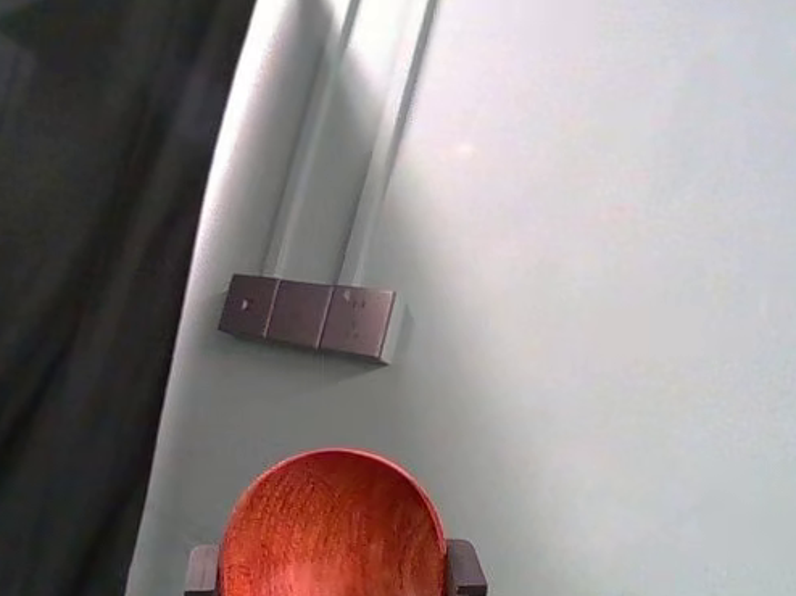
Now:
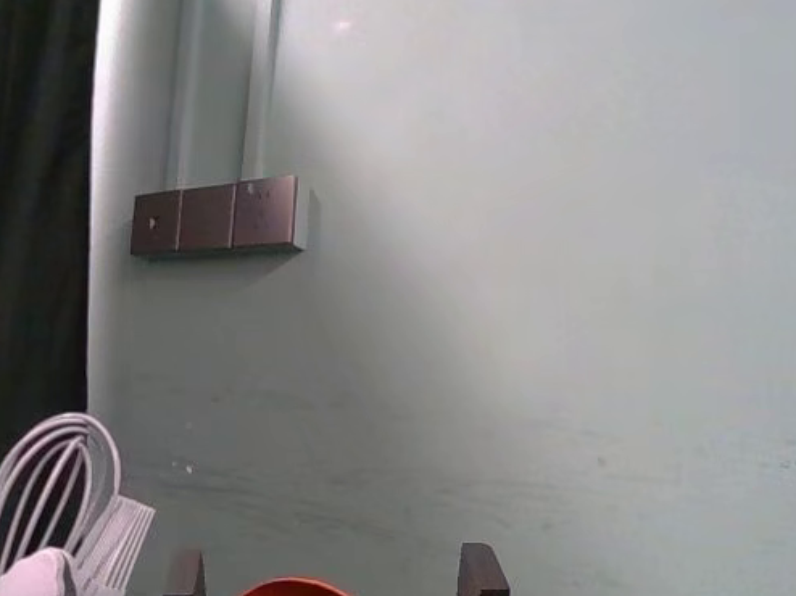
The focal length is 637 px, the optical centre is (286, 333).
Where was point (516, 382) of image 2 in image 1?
[586, 554]
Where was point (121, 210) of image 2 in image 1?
[218, 281]
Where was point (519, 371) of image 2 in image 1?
[591, 543]
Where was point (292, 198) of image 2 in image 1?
[386, 314]
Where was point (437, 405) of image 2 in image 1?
[498, 555]
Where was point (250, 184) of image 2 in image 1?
[347, 290]
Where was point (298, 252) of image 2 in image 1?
[383, 365]
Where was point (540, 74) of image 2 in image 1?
[664, 242]
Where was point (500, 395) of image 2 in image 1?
[566, 563]
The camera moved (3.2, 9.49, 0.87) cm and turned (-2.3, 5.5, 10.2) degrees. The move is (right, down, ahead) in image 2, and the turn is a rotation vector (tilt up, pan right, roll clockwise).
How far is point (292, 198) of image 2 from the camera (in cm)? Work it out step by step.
Match in image 1: (386, 314)
Lens distortion: small
Corrected for the turn = (386, 314) rotated by (2.3, -5.5, -10.2) degrees = (317, 277)
Disparity in y = 277 - 198 = 79 px
Pixels from centre = 277 - 333 = -56 px
Depth = (focal length * move down - pixels from centre * move ahead) / disparity = (637 * 9.49 - (-56) * 0.87) / 79 = (6045.13 - (-48.72)) / 79 = 6093.85 / 79 = 77.1 cm
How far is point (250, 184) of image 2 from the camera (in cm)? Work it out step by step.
Match in image 1: (347, 290)
Lens distortion: small
Corrected for the turn = (347, 290) rotated by (2.3, -5.5, -10.2) degrees = (275, 260)
Disparity in y = 260 - 184 = 76 px
Pixels from centre = 260 - 333 = -73 px
Depth = (focal length * move down - pixels from centre * move ahead) / disparity = (637 * 9.49 - (-73) * 0.87) / 76 = (6045.13 - (-63.51)) / 76 = 6108.64 / 76 = 80.4 cm
